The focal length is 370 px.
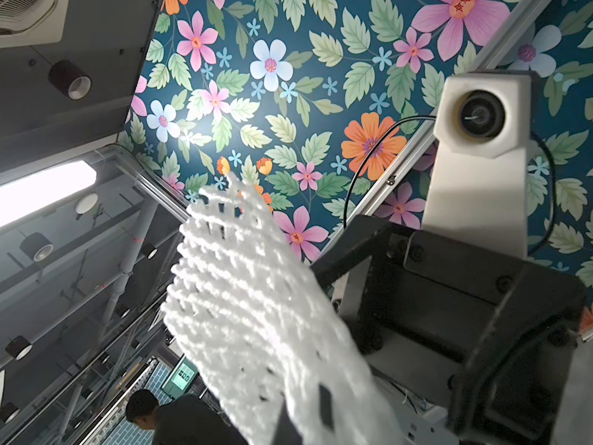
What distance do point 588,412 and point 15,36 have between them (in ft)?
7.51

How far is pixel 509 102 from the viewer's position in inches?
6.00

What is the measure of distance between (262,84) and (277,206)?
0.24 meters

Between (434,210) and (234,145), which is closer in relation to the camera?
(434,210)

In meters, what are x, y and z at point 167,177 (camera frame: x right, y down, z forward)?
(-0.302, -0.102, 0.858)

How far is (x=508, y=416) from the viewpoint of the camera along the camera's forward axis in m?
0.14

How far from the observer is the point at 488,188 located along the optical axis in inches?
6.78

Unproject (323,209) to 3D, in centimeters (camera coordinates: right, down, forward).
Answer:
(5.8, -2.8, 75.5)

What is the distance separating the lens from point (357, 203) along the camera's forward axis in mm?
717

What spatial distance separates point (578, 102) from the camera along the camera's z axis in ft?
1.73

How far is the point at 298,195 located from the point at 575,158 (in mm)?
474

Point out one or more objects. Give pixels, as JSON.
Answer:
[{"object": "net", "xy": [259, 327]}]

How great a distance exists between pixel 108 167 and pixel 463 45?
2.509 feet

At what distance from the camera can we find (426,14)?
1.769ft

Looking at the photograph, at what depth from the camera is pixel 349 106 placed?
2.105 feet

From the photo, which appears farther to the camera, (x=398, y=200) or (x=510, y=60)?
(x=398, y=200)

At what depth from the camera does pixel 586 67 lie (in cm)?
50.5

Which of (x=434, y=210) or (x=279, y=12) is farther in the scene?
(x=279, y=12)
